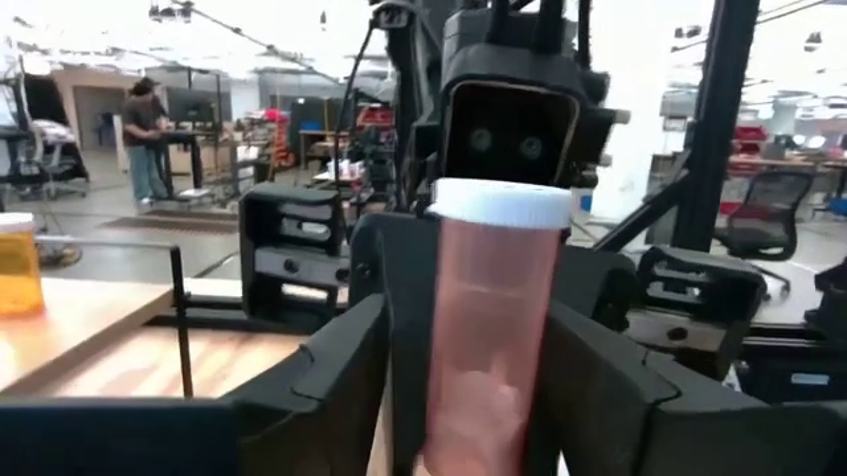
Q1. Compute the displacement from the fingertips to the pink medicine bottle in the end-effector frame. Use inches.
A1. 0.2 inches right, 1.3 inches up, 0.9 inches back

